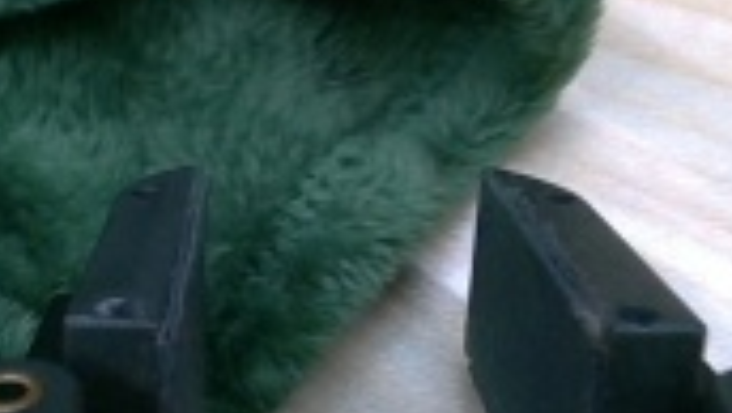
Prompt: i need the depth for pixel (x=82, y=347)
I need it in inches. Return JSON.
Response: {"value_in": 2.6}

Prompt: When you look at this photo, can you tell me which of the two, pixel (x=325, y=134) or pixel (x=649, y=253), is positioned farther away from the camera that took it? Return JSON.
Response: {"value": "pixel (x=649, y=253)"}

Prompt: camera to pixel (x=36, y=19) distance pls
I need it in inches. Return JSON.
Response: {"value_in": 4.3}

